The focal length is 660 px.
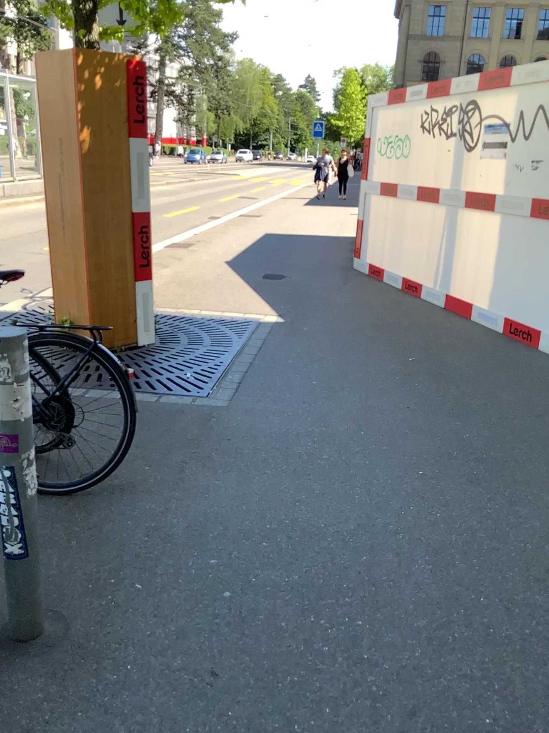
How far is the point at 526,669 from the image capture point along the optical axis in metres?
1.93

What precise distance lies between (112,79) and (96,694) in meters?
3.80

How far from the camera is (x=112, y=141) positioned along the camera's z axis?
4.45m

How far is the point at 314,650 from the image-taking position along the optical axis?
6.53 feet

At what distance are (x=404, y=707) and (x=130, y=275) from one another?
3.81 metres

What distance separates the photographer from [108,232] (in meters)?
4.64

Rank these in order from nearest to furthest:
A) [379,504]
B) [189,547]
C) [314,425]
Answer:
[189,547], [379,504], [314,425]

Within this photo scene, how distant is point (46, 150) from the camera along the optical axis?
15.3 feet

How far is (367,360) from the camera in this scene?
15.6ft

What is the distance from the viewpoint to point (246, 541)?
2549 mm

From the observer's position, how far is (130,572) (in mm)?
2336

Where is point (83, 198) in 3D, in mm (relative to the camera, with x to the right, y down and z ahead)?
(-1326, -1170, 4630)

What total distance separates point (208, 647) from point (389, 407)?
220 centimetres

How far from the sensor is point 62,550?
2.45 meters

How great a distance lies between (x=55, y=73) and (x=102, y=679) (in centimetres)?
393

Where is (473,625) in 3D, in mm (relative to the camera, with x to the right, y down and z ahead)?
(634, 824, 2102)

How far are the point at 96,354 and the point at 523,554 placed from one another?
1.91 metres

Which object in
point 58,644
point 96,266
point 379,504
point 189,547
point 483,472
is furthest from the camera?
point 96,266

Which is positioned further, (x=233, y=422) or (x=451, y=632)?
(x=233, y=422)

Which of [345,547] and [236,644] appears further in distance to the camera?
[345,547]

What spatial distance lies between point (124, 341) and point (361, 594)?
323cm

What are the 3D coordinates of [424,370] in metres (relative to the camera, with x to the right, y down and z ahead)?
(1.04, 0.02, 4.58)

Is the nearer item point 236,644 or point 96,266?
point 236,644
